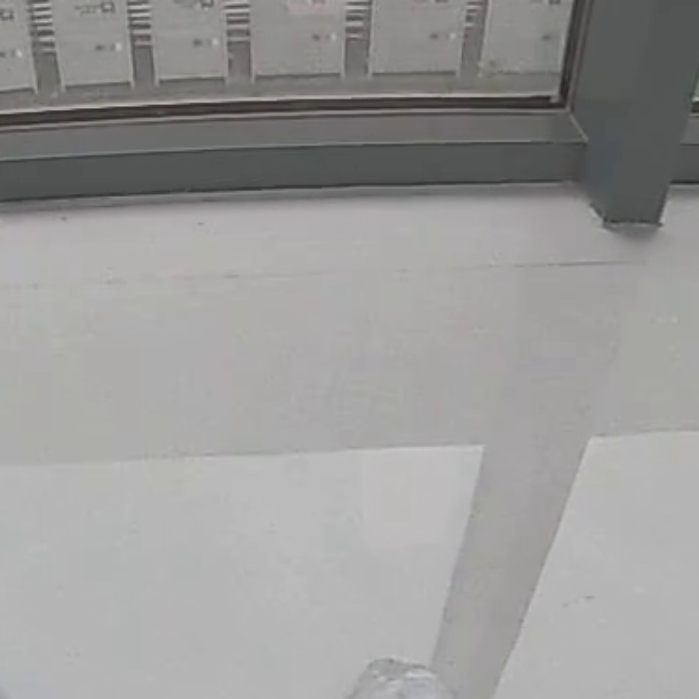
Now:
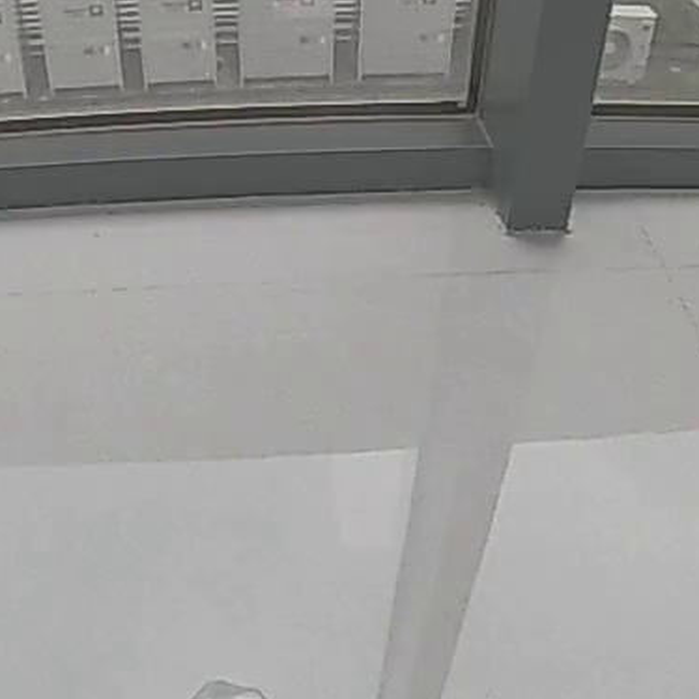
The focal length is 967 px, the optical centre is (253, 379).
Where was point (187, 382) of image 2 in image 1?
[306, 366]
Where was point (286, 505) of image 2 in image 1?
[418, 488]
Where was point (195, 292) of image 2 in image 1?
[302, 278]
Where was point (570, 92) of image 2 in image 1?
[671, 89]
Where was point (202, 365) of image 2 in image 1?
[319, 350]
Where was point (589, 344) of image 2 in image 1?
[688, 333]
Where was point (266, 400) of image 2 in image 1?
[386, 385]
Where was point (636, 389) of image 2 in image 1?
out of view
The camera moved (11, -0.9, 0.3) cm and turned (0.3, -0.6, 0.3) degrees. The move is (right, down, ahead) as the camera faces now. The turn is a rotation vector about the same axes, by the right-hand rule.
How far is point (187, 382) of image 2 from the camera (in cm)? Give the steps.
Same point in image 1: (306, 366)
Lens distortion: small
Without the rotation = (306, 366) rotated by (-0.3, 0.6, -0.3) degrees = (316, 371)
Disparity in x = 316 - 187 = 129 px
Pixels from centre = 316 - 253 = 63 px
Depth = (focal length × move right - pixels from centre × move ahead) / disparity = (967 × 11 - 63 × 0.3) / 129 = (10637 - 18.9) / 129 = 10618.1 / 129 = 82.3 cm
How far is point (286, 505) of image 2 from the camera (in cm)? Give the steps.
Same point in image 1: (418, 488)
Lens distortion: small
Without the rotation = (418, 488) rotated by (-0.3, 0.6, -0.3) degrees = (429, 492)
Disparity in x = 429 - 286 = 143 px
Pixels from centre = 429 - 253 = 176 px
Depth = (focal length × move right - pixels from centre × move ahead) / disparity = (967 × 11 - 176 × 0.3) / 143 = (10637 - 52.8) / 143 = 10584.2 / 143 = 74.0 cm
